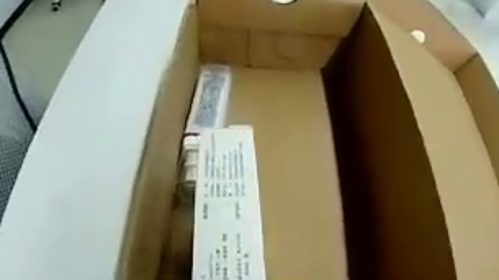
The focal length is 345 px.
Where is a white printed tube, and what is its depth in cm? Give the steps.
Location: (226, 239)
Edges: (192, 254), (262, 254)
Apparent size = 262 - 192 = 70 px
True size ~ 2.7 cm
Depth = focal length * true size / apparent size = 345 * 2.7 / 70 = 13.3 cm
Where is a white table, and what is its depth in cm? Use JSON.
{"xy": [82, 158], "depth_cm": 27.2}
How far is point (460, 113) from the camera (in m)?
0.268
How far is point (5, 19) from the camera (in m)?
1.625
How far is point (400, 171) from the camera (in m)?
0.200
